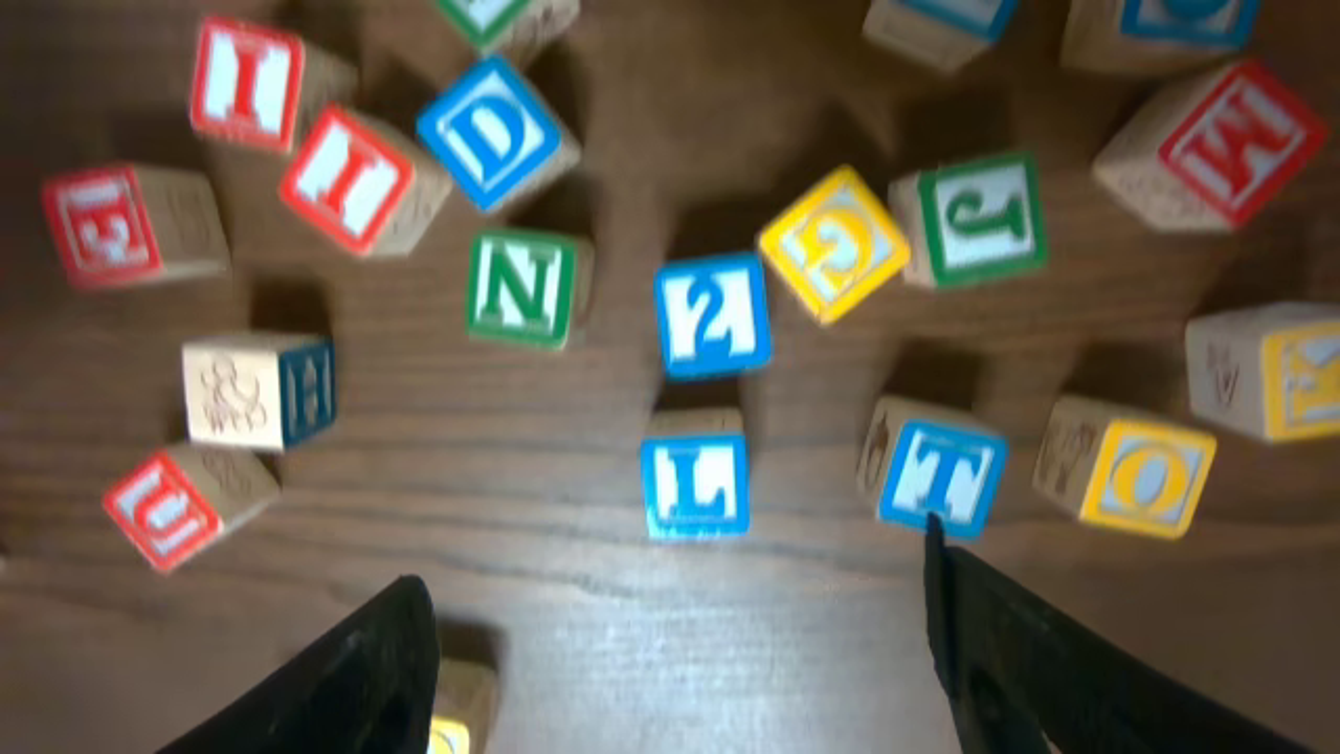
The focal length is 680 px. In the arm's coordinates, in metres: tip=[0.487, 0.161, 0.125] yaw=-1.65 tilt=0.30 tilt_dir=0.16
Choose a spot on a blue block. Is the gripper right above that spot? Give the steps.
Blue block: pixel (696, 468)
Spot straight below the gripper: (690, 449)
Error right in the image ≈ 0.001 m
Error up in the image ≈ -0.005 m
Image right, in the arm's axes = (cos(yaw), sin(yaw)) = (cos(-1.65), sin(-1.65)) = (-0.079, -0.997)
Image up, in the arm's axes = (-sin(yaw), cos(yaw)) = (0.997, -0.079)
Move = error right × image right + error up × image up = 0.001 × (-0.079, -0.997) + (-0.005) × (0.997, -0.079) = (-0.005, -0.001) m
Target = tip + move = (0.487, 0.161) + (-0.005, -0.001) = (0.482, 0.160) m
Distance to move = √((-0.005)² + (-0.001)²) = 0.005 m
Lined up (within 0.02 m)? 0.005 < 0.02, so yes
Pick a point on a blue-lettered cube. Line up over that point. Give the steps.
Blue-lettered cube: pixel (708, 290)
Spot straight below the gripper: (690, 449)
Error right in the image ≈ 0.004 m
Error up in the image ≈ 0.045 m
Image right, in the arm's axes = (cos(yaw), sin(yaw)) = (cos(-1.65), sin(-1.65)) = (-0.079, -0.997)
Image up, in the arm's axes = (-sin(yaw), cos(yaw)) = (0.997, -0.079)
Move = error right × image right + error up × image up = 0.004 × (-0.079, -0.997) + 0.045 × (0.997, -0.079) = (0.045, -0.008) m
Target = tip + move = (0.487, 0.161) + (0.045, -0.008) = (0.532, 0.153) m
Distance to move = √(0.045² + (-0.008)²) = 0.046 m
Lined up before the move (within 0.02 m)? 0.046 ≥ 0.02, so no
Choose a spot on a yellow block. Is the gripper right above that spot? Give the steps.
Yellow block: pixel (1142, 442)
Spot straight below the gripper: (690, 449)
Error right in the image ≈ 0.123 m
Error up in the image ≈ 0.005 m
Image right, in the arm's axes = (cos(yaw), sin(yaw)) = (cos(-1.65), sin(-1.65)) = (-0.079, -0.997)
Image up, in the arm's axes = (-sin(yaw), cos(yaw)) = (0.997, -0.079)
Move = error right × image right + error up × image up = 0.123 × (-0.079, -0.997) + 0.005 × (0.997, -0.079) = (-0.005, -0.123) m
Target = tip + move = (0.487, 0.161) + (-0.005, -0.123) = (0.482, 0.038) m
Distance to move = √((-0.005)² + (-0.123)²) = 0.123 m
Lined up (within 0.02 m)? 0.123 ≥ 0.02, so no
